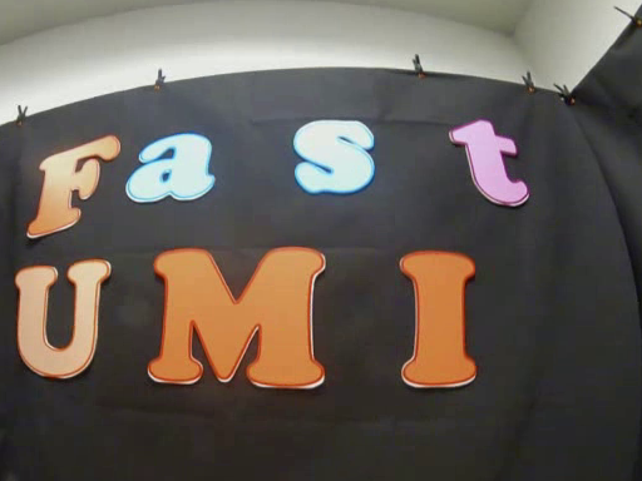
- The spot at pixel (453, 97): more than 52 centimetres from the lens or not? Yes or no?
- yes
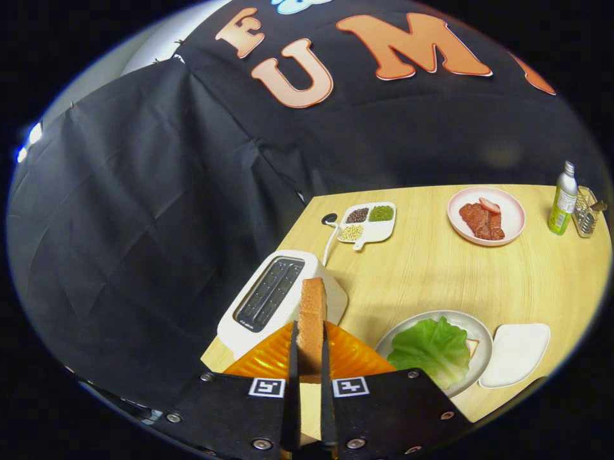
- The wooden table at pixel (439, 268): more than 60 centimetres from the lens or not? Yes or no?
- no
